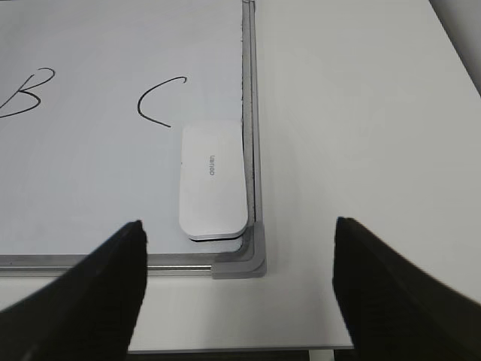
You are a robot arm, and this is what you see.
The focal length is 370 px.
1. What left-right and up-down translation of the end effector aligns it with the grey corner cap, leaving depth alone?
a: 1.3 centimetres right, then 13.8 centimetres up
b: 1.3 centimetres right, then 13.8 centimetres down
b
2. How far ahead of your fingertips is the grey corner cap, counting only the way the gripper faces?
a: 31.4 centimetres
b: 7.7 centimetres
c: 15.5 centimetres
c
